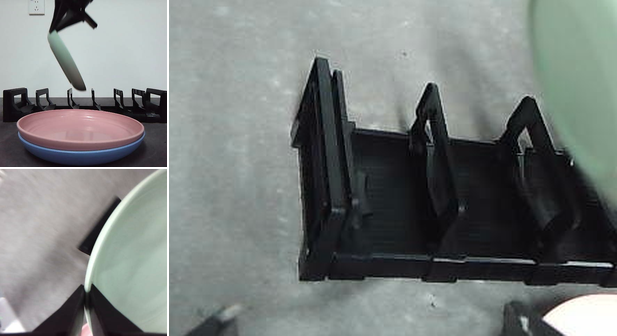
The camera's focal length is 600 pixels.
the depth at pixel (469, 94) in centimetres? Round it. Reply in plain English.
Depth: 54 centimetres.

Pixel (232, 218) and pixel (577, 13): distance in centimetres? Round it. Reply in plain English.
Just about 24 centimetres.

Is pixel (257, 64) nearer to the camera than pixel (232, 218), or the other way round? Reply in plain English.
Pixel (232, 218) is closer.

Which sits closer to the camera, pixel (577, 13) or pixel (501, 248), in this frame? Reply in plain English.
Pretty sure it's pixel (577, 13).

